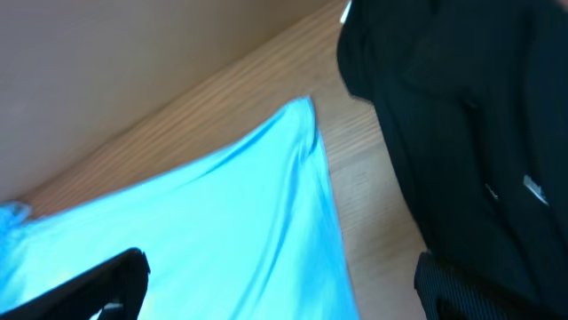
fingertip offset to the long black garment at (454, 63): 5.6 inches right, 1.8 inches up, 6.9 inches forward
